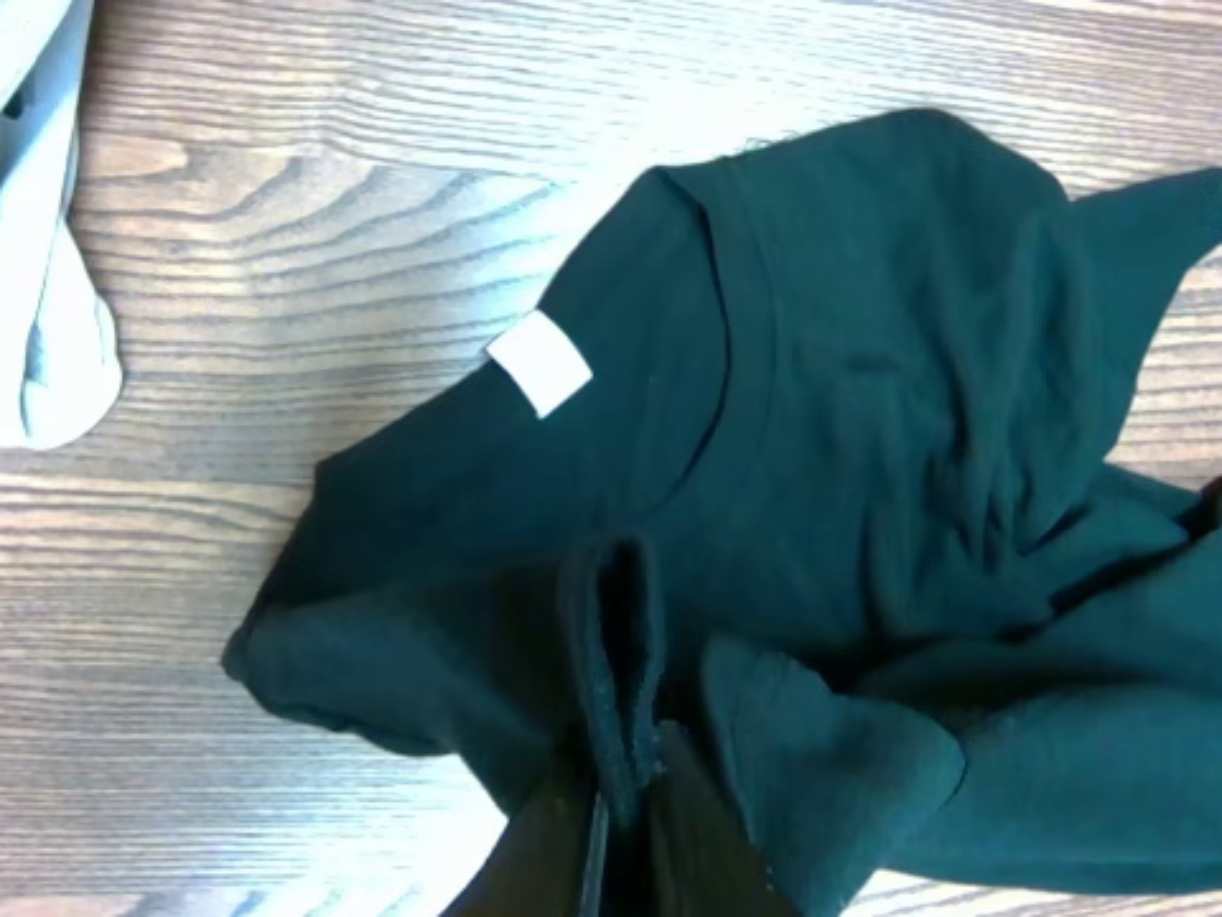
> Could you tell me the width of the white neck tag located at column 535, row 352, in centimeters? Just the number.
3.3
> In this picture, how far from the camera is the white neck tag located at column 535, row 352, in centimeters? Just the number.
31.7
